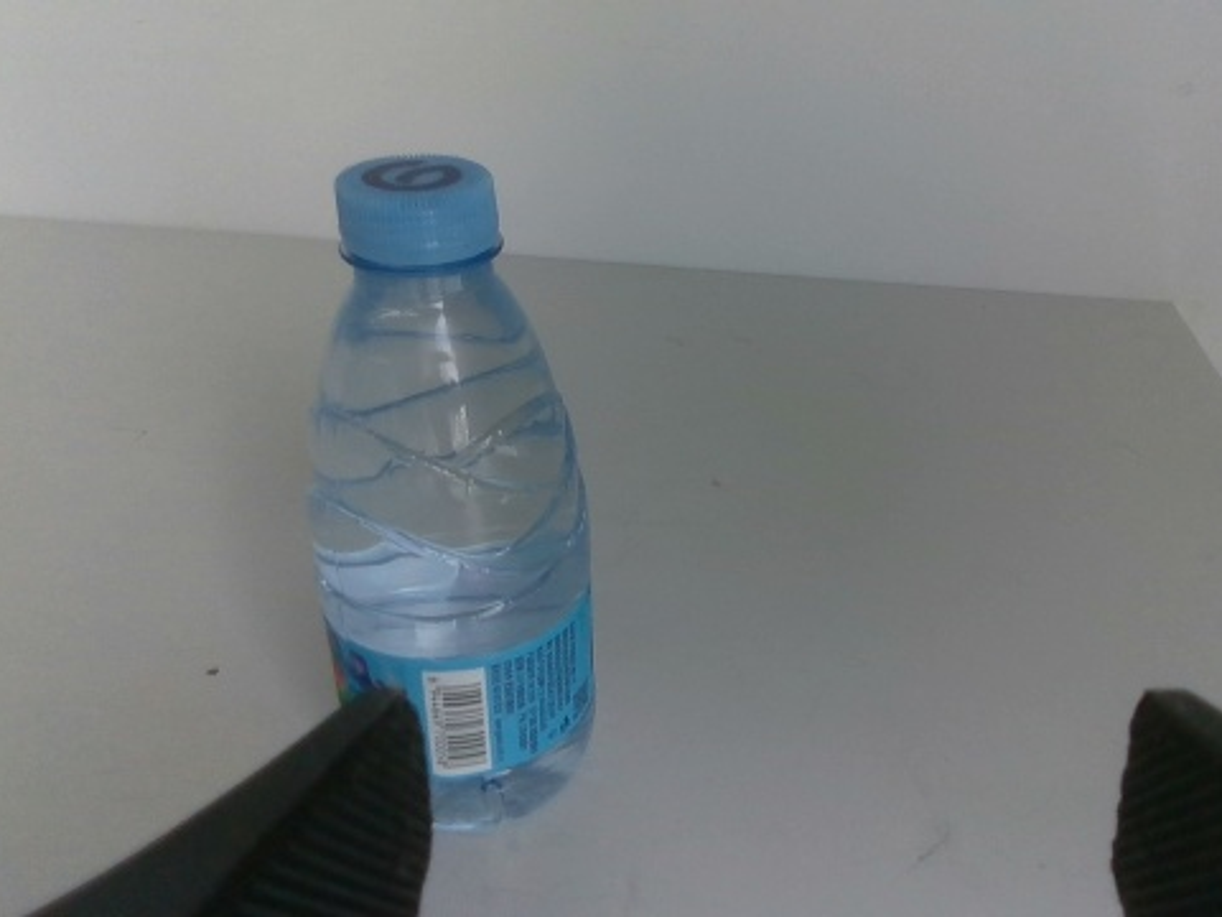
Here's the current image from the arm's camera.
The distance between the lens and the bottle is 243 millimeters.
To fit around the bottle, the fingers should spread 61 millimeters.
